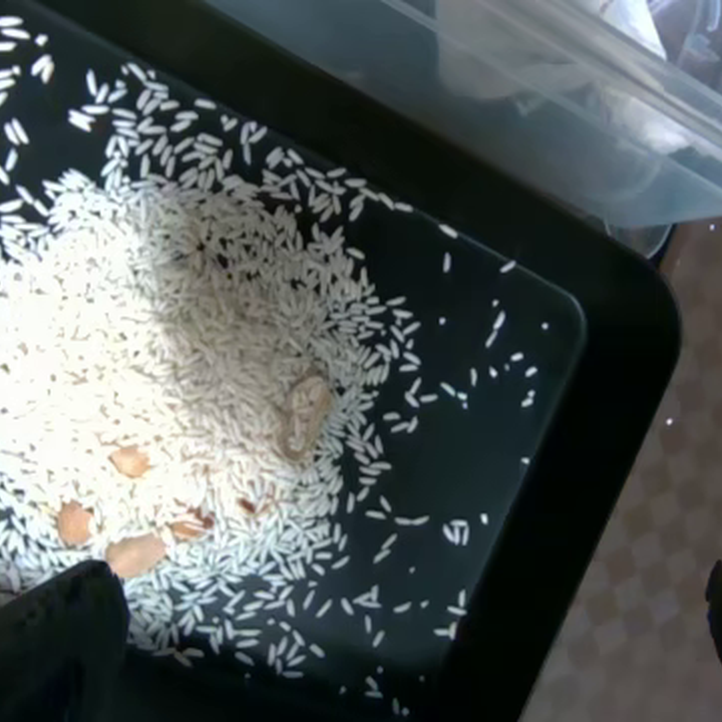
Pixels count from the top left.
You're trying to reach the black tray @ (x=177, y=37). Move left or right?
Left.
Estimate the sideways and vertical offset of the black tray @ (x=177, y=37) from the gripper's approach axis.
Left by 0.065 m, up by 0.074 m.
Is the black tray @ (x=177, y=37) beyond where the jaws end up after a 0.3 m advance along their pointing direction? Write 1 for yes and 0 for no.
0
